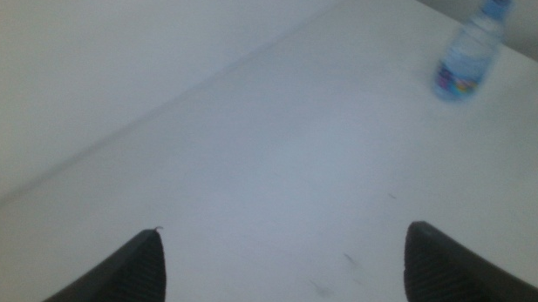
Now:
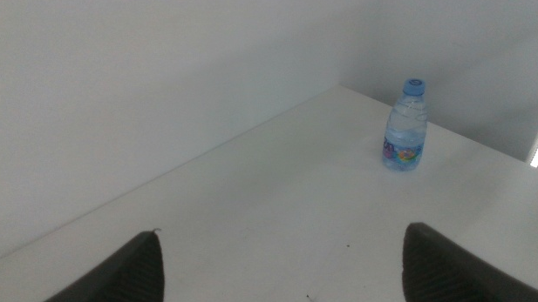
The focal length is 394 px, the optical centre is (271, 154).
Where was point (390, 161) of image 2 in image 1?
[442, 89]
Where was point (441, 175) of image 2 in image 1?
[499, 107]
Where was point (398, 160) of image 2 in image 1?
[452, 90]
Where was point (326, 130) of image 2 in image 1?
[361, 44]
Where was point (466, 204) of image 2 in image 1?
[526, 145]
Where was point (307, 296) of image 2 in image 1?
[350, 255]
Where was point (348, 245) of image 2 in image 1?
[393, 195]
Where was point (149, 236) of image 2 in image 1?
on the gripper
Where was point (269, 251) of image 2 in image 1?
[303, 199]
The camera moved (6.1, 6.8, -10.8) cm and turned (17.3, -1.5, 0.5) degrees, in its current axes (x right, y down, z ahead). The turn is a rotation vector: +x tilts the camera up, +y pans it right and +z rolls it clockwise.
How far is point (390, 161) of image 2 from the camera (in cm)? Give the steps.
In image 1: (442, 89)
Lens distortion: small
Corrected for the turn = (442, 89) rotated by (-17.3, 1.5, -0.5) degrees = (454, 207)
Parallax in x = 454 − 390 = 64 px
Pixels from centre = 454 − 271 = 183 px
Depth = (focal length × move right − pixels from centre × move ahead) / parallax = (394 × 6.1 − 183 × (-10.8)) / 64 = (2403.4 − (-1976.4)) / 64 = 4379.8 / 64 = 68.4 cm
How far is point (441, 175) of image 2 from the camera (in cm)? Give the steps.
In image 1: (499, 107)
Lens distortion: small
Corrected for the turn = (499, 107) rotated by (-17.3, 1.5, -0.5) degrees = (515, 225)
Parallax in x = 515 − 441 = 74 px
Pixels from centre = 515 − 271 = 244 px
Depth = (focal length × move right − pixels from centre × move ahead) / parallax = (394 × 6.1 − 244 × (-10.8)) / 74 = (2403.4 − (-2635.2)) / 74 = 5038.6 / 74 = 68.1 cm
